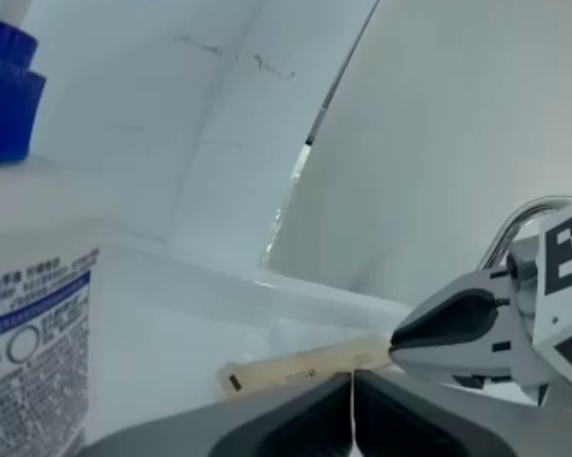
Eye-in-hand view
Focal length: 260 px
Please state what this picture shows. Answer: The picture shows a close view of smooth white surfaces with a labelled white container on the left, a tan strip-like item near the bottom, and dark-tipped gripper fingers in the foreground.
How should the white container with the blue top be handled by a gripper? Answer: It should be kept upright and held around its body with gentle, even pressure so that it is neither squeezed nor tipped.
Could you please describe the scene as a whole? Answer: The scene is viewed at a tilt and is dominated by pale, glossy surfaces, some of which bear dark scuff marks. A white container with a blue top and a printed label stands at the left, and a flat tan item lies near the bottom. Dark gripper tips enter from the lower edge, while another grey and black gripper-like device with a black-and-white marker appears at the right.
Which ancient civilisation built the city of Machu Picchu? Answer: The Inca civilisation.
Please determine whether the surface at (x=425, y=260) is closer to the camera than the point @ (x=533, y=213). Answer: Nope.
